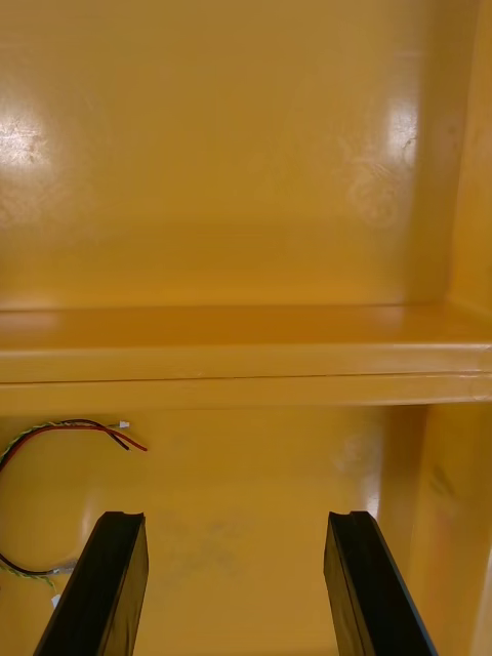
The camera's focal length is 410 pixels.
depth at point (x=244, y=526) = 27.4 cm.
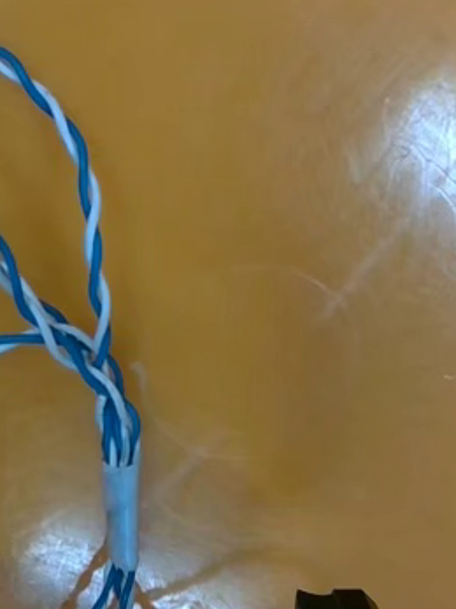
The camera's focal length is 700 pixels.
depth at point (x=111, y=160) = 8.7 cm.
